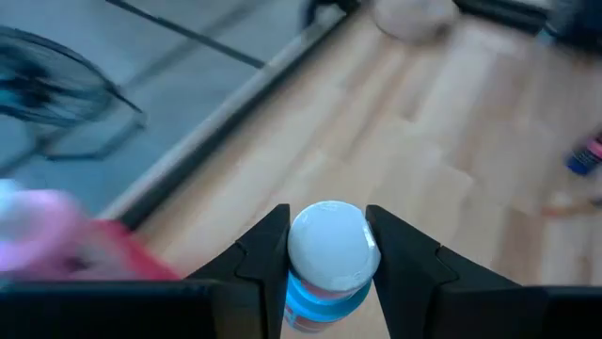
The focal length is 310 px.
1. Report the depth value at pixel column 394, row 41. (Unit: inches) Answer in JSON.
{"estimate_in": 20.3}
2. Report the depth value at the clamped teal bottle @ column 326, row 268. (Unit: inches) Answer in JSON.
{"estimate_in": 3.2}
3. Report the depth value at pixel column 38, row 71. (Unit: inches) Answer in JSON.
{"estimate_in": 45.9}
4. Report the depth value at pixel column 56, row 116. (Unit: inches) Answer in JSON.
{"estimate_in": 52.0}
